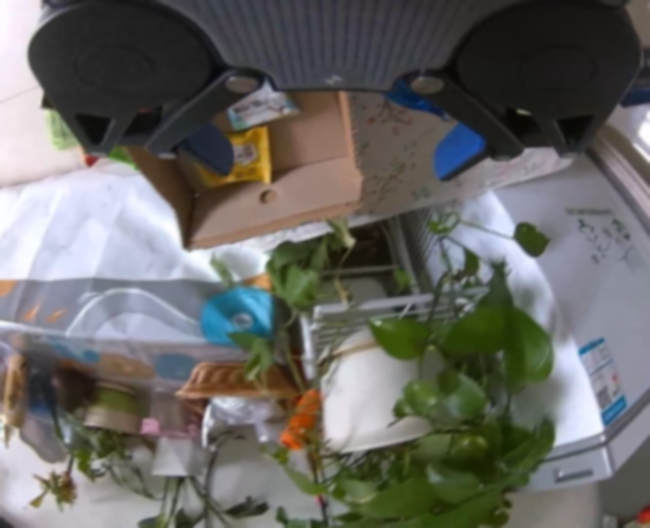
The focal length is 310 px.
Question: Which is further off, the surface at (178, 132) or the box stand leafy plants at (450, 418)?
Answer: box stand leafy plants at (450, 418)

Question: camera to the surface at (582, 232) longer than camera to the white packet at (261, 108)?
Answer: Yes.

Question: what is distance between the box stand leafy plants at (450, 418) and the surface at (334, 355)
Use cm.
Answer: 16.9

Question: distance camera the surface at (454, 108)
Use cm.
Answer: 6.2

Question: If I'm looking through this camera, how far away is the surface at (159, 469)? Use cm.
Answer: 45.2

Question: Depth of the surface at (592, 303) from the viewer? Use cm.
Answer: 31.7

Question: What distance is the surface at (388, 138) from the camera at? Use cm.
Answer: 34.2

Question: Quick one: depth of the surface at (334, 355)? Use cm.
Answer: 38.9

